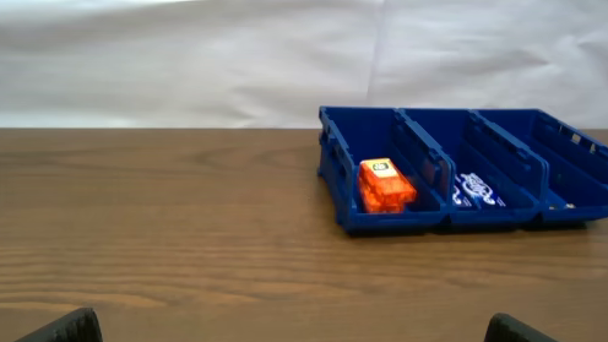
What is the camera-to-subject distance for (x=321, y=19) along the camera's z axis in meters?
0.552

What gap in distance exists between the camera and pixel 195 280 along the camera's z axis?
33.0 centimetres

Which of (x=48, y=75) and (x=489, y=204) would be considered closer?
(x=489, y=204)

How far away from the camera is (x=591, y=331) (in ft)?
1.038

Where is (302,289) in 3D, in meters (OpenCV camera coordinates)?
(-0.002, 0.100, 0.330)

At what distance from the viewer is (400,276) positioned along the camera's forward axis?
0.354 metres

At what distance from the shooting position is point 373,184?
41.0cm

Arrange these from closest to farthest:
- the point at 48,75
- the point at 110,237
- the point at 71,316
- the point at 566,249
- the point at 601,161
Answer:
the point at 71,316 → the point at 110,237 → the point at 566,249 → the point at 601,161 → the point at 48,75

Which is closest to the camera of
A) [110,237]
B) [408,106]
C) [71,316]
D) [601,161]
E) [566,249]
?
[71,316]

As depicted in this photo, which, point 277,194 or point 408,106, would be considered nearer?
point 277,194

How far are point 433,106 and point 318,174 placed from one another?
0.835ft

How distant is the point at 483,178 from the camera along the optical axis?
47.3cm

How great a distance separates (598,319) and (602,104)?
0.507 metres

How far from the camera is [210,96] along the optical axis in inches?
22.97

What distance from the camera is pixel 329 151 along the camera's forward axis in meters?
0.443

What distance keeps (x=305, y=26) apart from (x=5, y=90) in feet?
1.408

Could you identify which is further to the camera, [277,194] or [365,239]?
[277,194]

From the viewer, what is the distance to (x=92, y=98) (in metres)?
0.562

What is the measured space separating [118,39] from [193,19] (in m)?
0.106

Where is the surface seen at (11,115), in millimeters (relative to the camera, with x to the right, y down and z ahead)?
(-425, -81, 557)

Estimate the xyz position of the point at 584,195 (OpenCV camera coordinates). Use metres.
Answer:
(0.311, 0.028, 0.453)

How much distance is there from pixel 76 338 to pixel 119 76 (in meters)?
0.538

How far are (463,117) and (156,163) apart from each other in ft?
1.294
